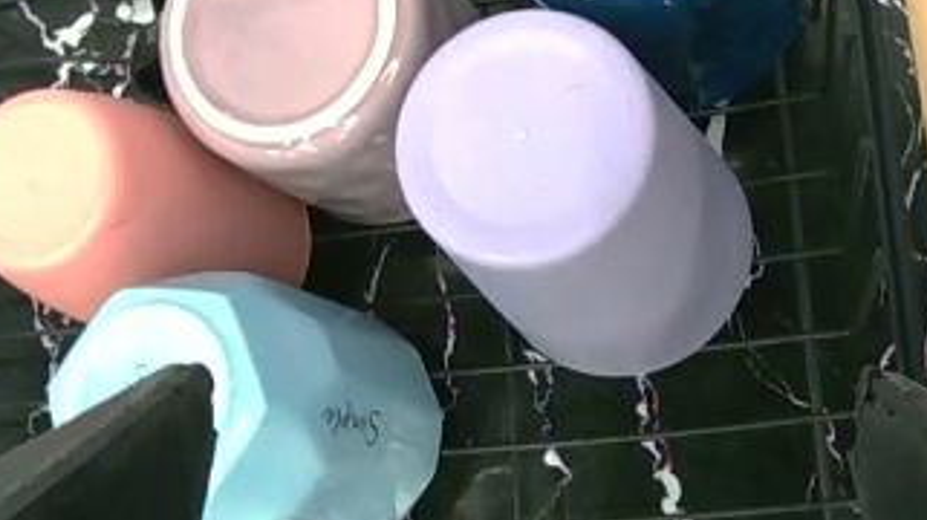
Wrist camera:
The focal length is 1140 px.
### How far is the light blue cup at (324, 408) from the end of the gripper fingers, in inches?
Something like 6 in.

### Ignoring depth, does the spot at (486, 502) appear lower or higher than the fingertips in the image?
The spot at (486, 502) is lower in the image.

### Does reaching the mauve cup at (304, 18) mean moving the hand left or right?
It's left for the mauve cup at (304, 18).

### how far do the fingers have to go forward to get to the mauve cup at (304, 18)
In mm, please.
Still 176 mm.

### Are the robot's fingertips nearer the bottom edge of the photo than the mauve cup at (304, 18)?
Yes.

